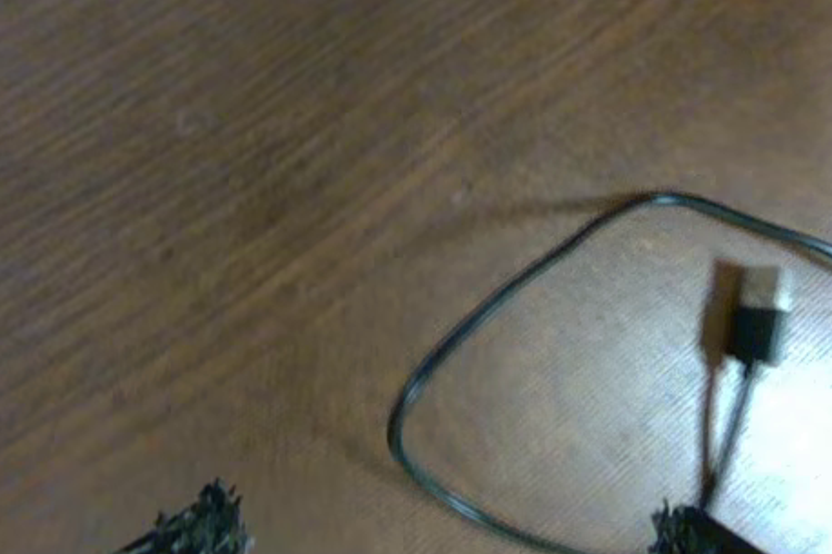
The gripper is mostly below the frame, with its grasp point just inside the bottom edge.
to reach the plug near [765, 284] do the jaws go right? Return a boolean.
True
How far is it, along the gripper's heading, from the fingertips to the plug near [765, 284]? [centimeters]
Approx. 9.3 centimeters
